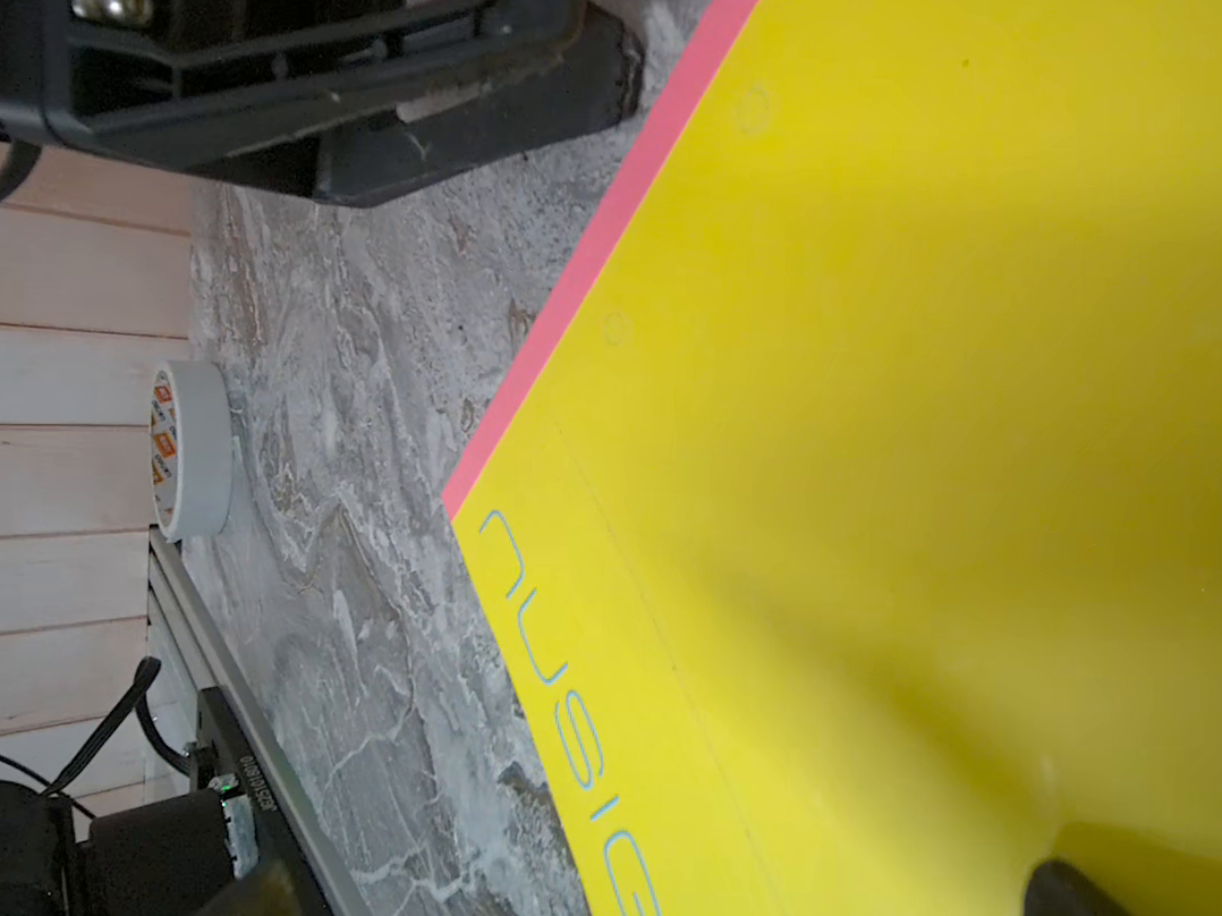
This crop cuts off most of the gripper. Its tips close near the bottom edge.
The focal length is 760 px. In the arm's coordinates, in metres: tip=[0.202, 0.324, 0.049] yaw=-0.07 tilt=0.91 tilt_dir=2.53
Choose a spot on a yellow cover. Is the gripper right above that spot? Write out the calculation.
Yellow cover: at (1133, 454)
Spot straight below the gripper: (863, 809)
Offset right in the picture ~ 0.037 m
Offset up in the picture ~ 0.054 m
Picture right, in the arm's axes = (cos(yaw), sin(yaw)) = (cos(-0.07), sin(-0.07)) = (0.998, -0.070)
Picture up, in the arm's axes = (-sin(yaw), cos(yaw)) = (0.070, 0.998)
Move = offset right * picture right + offset up * picture up = 0.037 * (0.998, -0.070) + 0.054 * (0.070, 0.998) = (0.041, 0.051) m
Goal = tip + move = (0.202, 0.324) + (0.041, 0.051) = (0.243, 0.375) m
Length of the move = sqrt(0.041**2 + 0.051**2) = 0.065 m
Lined up (within 0.02 m)? 0.065 >= 0.02, so no
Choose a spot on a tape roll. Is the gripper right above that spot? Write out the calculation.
Tape roll: at (187, 383)
Spot straight below the gripper: (863, 809)
Offset right in the picture ~ -0.413 m
Offset up in the picture ~ 0.081 m
Picture right, in the arm's axes = (cos(yaw), sin(yaw)) = (cos(-0.07), sin(-0.07)) = (0.998, -0.070)
Picture up, in the arm's axes = (-sin(yaw), cos(yaw)) = (0.070, 0.998)
Move = offset right * picture right + offset up * picture up = -0.413 * (0.998, -0.070) + 0.081 * (0.070, 0.998) = (-0.407, 0.110) m
Goal = tip + move = (0.202, 0.324) + (-0.407, 0.110) = (-0.205, 0.434) m
Length of the move = sqrt((-0.407)**2 + 0.110**2) = 0.422 m
Lined up (within 0.02 m)? 0.422 >= 0.02, so no
